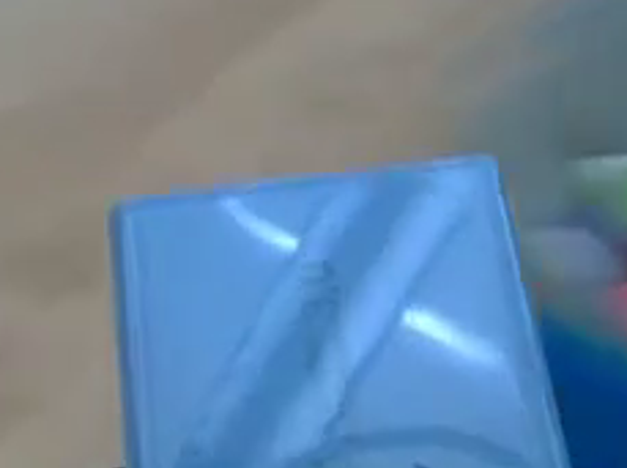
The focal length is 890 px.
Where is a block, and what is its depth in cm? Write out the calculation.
Position in the image: (338, 436)
Edges: (128, 463), (555, 412)
Span in the image = √((555 − 128)² + (463 − 412)²) = 430 px
True span ≈ 4.4 cm
Distance = focal length × true span ÷ span in the image = 890 × 4.4 ÷ 430 = 9.1 cm
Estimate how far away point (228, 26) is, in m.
0.38
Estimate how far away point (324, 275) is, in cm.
9.8
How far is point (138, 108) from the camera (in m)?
0.34
